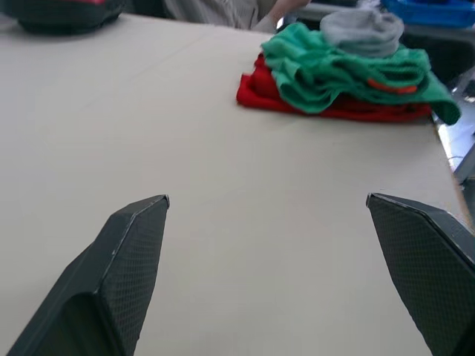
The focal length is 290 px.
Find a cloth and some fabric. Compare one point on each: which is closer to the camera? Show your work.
Cloth: pixel (312, 72), depth ≈ 35.9 cm
Fabric: pixel (238, 14), depth ≈ 94.9 cm
Compare the depths: 35.9 < 94.9
Answer: cloth
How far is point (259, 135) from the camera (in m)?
0.33
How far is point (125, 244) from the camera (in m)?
0.07
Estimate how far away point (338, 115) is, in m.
0.37
